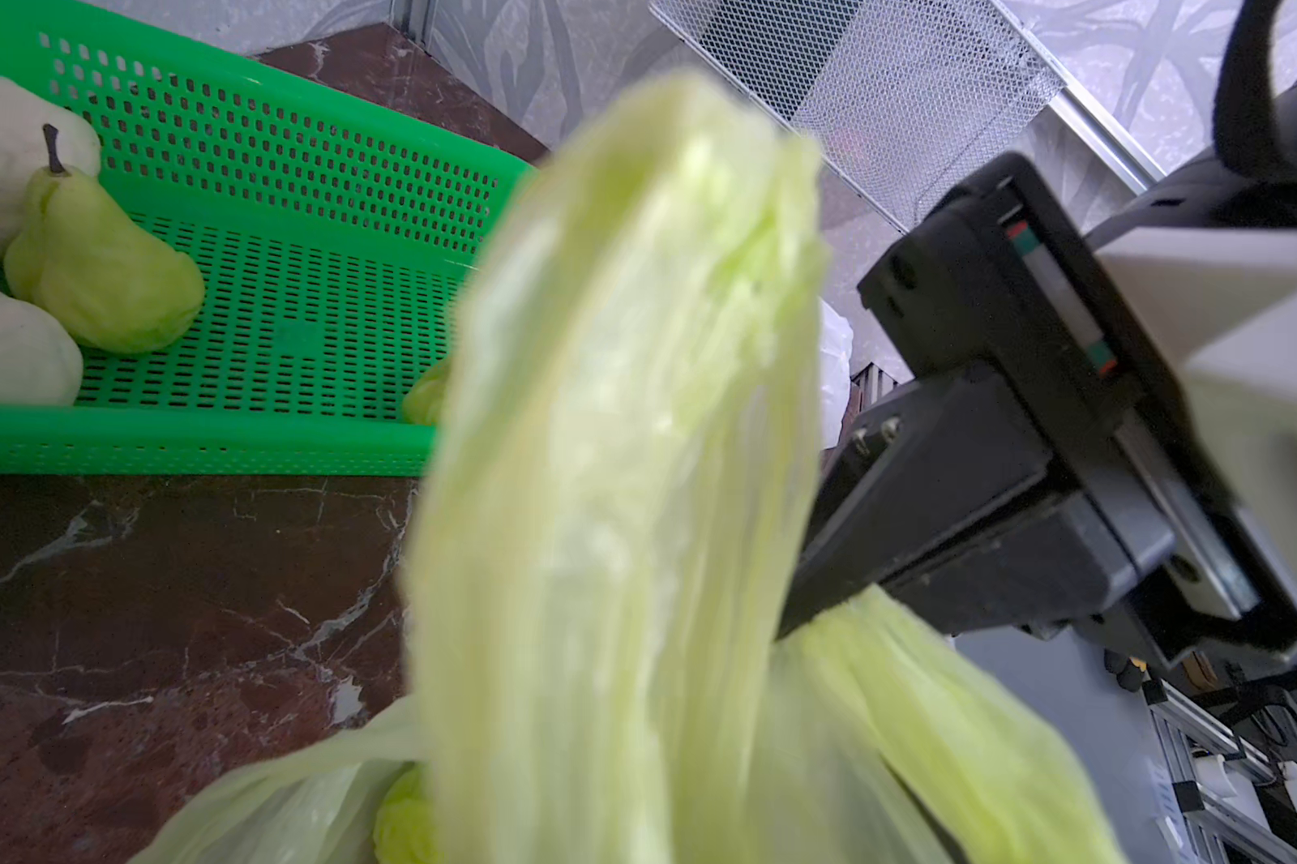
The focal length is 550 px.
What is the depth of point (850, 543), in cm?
10.3
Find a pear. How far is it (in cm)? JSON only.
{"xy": [99, 273], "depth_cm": 28.2}
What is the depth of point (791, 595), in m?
0.105
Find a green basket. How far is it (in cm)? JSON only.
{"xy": [331, 209], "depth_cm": 42.0}
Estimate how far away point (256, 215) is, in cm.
39.9
